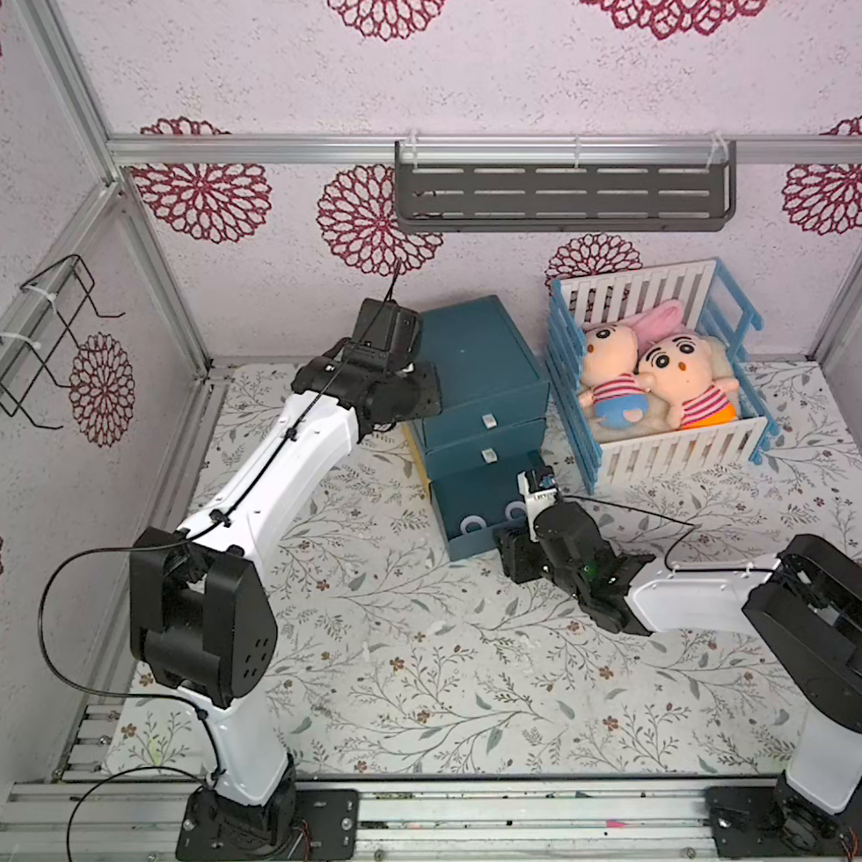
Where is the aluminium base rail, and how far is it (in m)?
(730, 821), 0.754 m
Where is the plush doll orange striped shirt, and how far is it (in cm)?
(679, 369), 102.5 cm
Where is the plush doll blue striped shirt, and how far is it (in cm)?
(622, 404), 105.6 cm
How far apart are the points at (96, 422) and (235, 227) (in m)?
0.37
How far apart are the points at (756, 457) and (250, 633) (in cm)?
87.4
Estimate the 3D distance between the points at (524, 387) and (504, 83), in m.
0.42
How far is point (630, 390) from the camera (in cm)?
104.0
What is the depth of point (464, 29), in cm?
84.5
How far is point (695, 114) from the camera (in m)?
0.93
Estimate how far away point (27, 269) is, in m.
0.81
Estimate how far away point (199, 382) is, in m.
1.27
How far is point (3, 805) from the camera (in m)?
0.77
